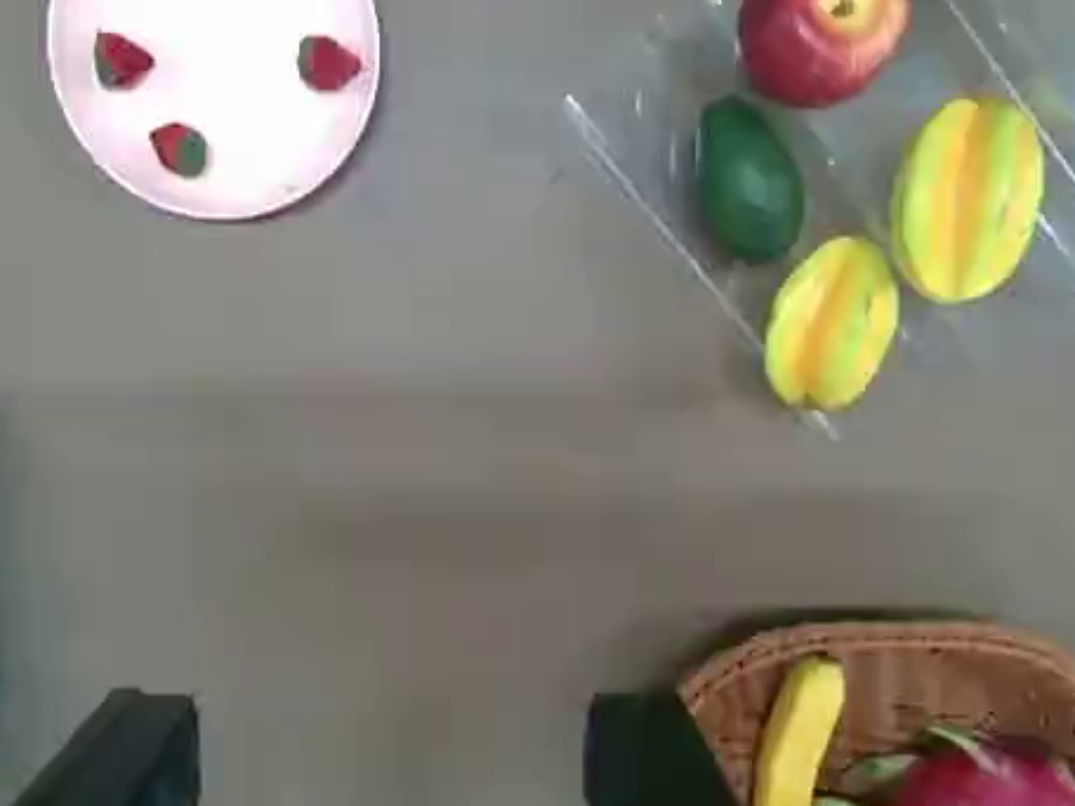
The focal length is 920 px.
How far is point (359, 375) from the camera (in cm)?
61.2
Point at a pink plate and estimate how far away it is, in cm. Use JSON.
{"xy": [215, 45], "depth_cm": 55.9}
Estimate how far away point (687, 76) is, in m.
0.57
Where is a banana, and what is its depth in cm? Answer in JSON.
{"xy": [793, 741], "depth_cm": 62.2}
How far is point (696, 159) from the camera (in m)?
0.53
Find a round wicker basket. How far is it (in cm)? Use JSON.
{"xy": [1064, 694], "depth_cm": 62.6}
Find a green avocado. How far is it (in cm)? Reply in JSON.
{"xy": [748, 177], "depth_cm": 51.0}
